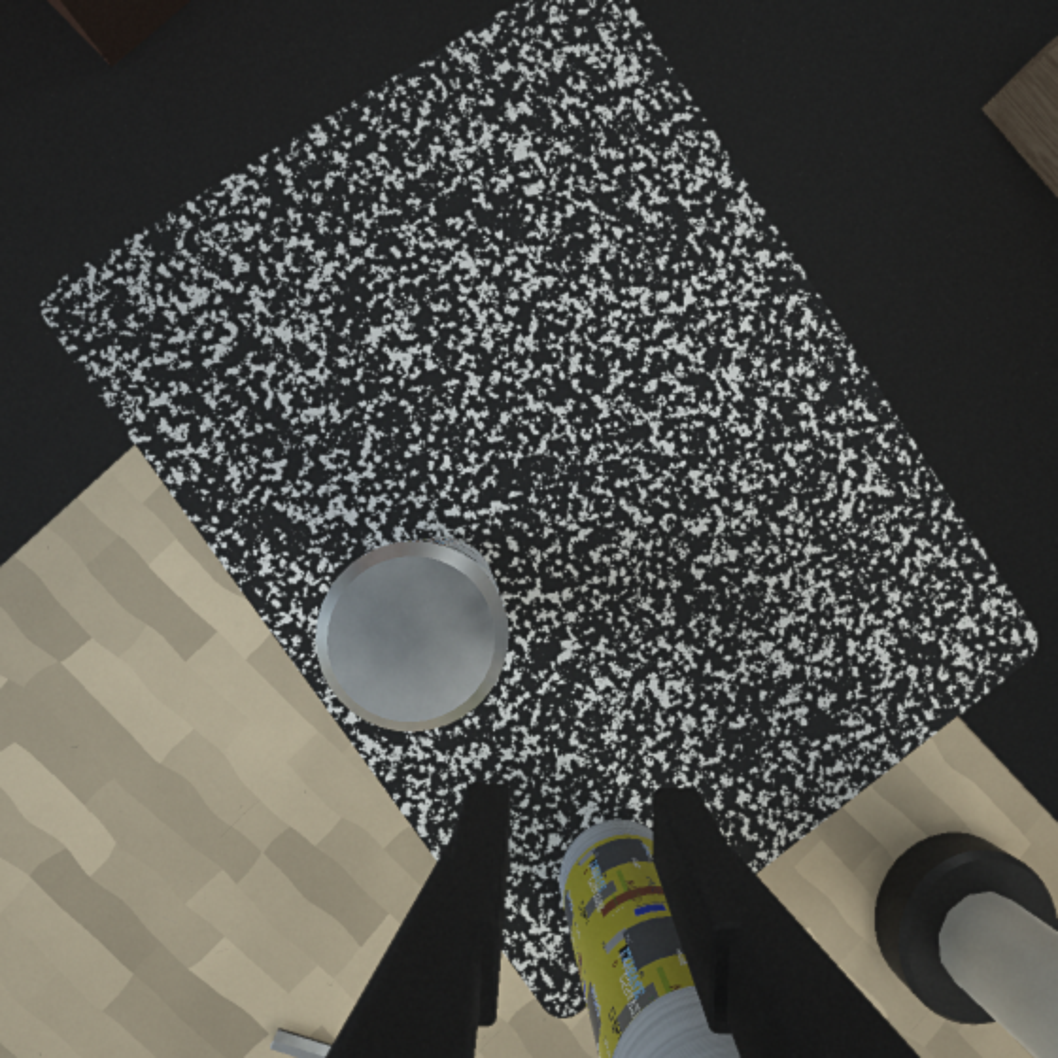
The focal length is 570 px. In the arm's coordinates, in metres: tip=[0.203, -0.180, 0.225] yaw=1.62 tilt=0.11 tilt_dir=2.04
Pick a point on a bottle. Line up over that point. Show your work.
Bottle: at (631, 951)
Going straight down, the gripper lands at: (515, 639)
Gap right in the picture: about 0.039 m
Gap up in the picture: about -0.097 m
Picture right, in the arm's axes = (cos(yaw), sin(yaw)) = (cos(1.62), sin(1.62)) = (-0.049, 0.999)
Picture up, in the arm's axes = (-sin(yaw), cos(yaw)) = (-0.999, -0.049)
Move = gap right * picture right + gap up * picture up = 0.039 * (-0.049, 0.999) + (-0.097) * (-0.999, -0.049) = (0.095, 0.044) m
Target = tip + move = (0.203, -0.180) + (0.095, 0.044) = (0.298, -0.136) m
Distance to move = sqrt(0.095^2 + 0.044^2) = 0.105 m
Lined up already (within 0.02 m)? 0.105 >= 0.02, so no
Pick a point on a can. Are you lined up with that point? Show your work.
Can: at (412, 633)
Going straight down, the gripper lands at: (515, 639)
Gap right in the picture: about -0.038 m
Gap up in the picture: about 0.026 m
Picture right, in the arm's axes = (cos(yaw), sin(yaw)) = (cos(1.62), sin(1.62)) = (-0.049, 0.999)
Picture up, in the arm's axes = (-sin(yaw), cos(yaw)) = (-0.999, -0.049)
Move = gap right * picture right + gap up * picture up = -0.038 * (-0.049, 0.999) + 0.026 * (-0.999, -0.049) = (-0.024, -0.039) m
Target = tip + move = (0.203, -0.180) + (-0.024, -0.039) = (0.179, -0.219) m
Distance to move = sqrt((-0.024)^2 + (-0.039)^2) = 0.046 m
Lined up (within 0.02 m)? 0.046 >= 0.02, so no
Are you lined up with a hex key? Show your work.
Hex key: at (299, 1045)
Going straight down, the gripper lands at: (515, 639)
Gap right in the picture: about -0.100 m
Gap up in the picture: about -0.195 m
Picture right, in the arm's axes = (cos(yaw), sin(yaw)) = (cos(1.62), sin(1.62)) = (-0.049, 0.999)
Picture up, in the arm's axes = (-sin(yaw), cos(yaw)) = (-0.999, -0.049)
Move = gap right * picture right + gap up * picture up = -0.100 * (-0.049, 0.999) + (-0.195) * (-0.999, -0.049) = (0.200, -0.090) m
Target = tip + move = (0.203, -0.180) + (0.200, -0.090) = (0.403, -0.270) m
Distance to move = sqrt(0.200^2 + (-0.090)^2) = 0.219 m
Lined up (within 0.02 m)? 0.219 >= 0.02, so no
